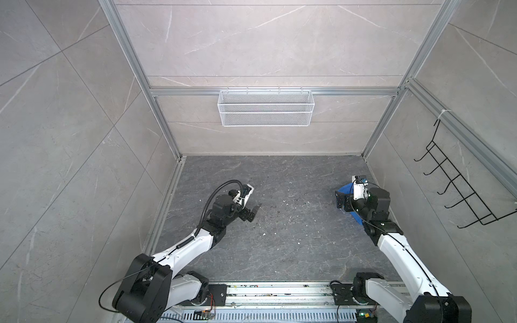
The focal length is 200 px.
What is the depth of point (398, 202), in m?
0.991
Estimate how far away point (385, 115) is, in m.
1.037
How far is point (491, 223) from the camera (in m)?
0.577
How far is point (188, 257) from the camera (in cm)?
52.0
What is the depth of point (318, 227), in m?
0.932
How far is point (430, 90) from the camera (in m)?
0.804
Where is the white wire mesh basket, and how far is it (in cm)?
(234, 111), 95.9 cm
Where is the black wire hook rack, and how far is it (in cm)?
(485, 215), 58.9 cm
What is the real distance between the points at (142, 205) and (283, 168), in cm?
75.4
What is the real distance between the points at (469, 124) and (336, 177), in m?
0.576
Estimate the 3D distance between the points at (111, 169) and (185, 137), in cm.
48.9
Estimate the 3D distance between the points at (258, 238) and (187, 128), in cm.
72.1
